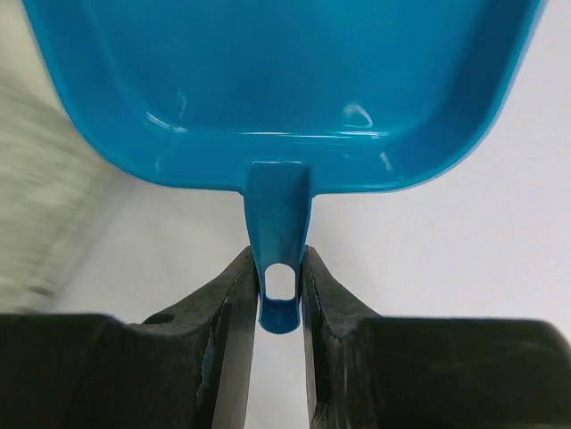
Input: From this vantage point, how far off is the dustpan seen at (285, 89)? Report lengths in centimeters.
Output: ~11.0 centimeters
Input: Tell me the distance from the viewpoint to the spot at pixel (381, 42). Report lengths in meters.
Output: ~0.102 meters
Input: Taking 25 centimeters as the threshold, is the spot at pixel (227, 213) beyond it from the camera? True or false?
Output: true
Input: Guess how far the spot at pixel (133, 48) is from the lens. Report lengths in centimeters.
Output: ~10.2 centimeters
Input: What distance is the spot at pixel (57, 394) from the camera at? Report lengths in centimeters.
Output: ~3.0 centimeters
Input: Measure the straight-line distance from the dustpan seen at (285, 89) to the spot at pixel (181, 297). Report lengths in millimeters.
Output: ~308 millimeters
